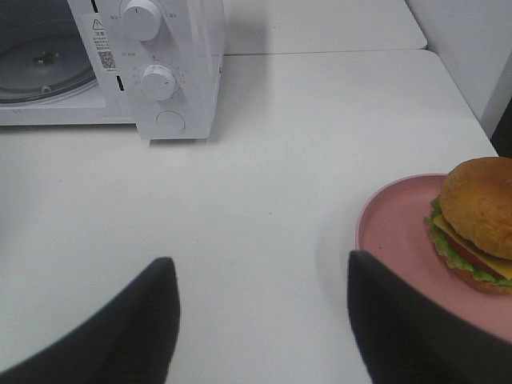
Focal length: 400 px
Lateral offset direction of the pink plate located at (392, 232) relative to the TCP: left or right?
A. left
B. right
B
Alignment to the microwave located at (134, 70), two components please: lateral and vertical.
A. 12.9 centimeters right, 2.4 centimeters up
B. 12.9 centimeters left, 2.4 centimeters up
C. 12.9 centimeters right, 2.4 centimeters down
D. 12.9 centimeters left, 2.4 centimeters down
B
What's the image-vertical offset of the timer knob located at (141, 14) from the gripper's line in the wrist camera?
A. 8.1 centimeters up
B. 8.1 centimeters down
A
